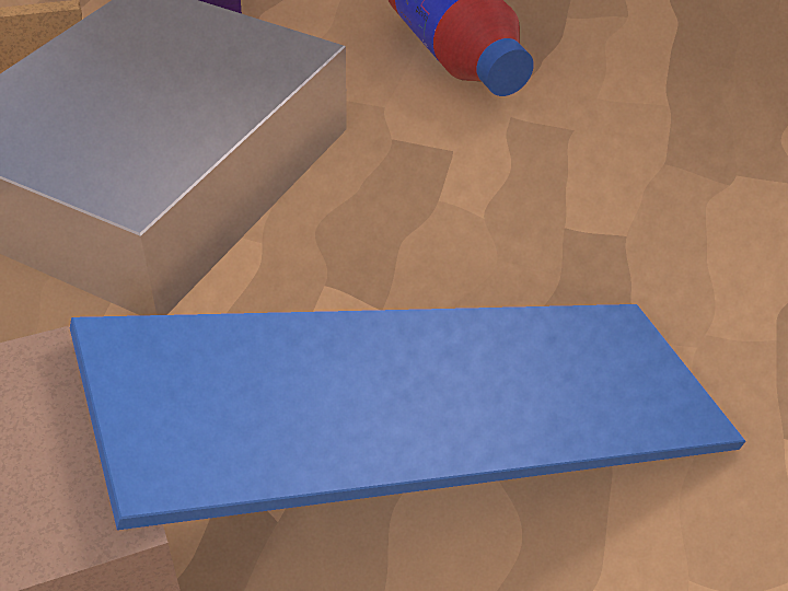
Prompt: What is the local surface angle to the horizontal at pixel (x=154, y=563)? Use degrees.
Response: 90°

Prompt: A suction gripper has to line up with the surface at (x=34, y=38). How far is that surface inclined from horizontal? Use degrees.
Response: 90°

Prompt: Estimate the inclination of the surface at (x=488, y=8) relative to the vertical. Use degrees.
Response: 62°

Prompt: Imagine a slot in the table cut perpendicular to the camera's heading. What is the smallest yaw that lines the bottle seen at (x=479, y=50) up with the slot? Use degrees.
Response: 66°

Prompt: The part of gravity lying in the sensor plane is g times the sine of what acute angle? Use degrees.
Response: 45°

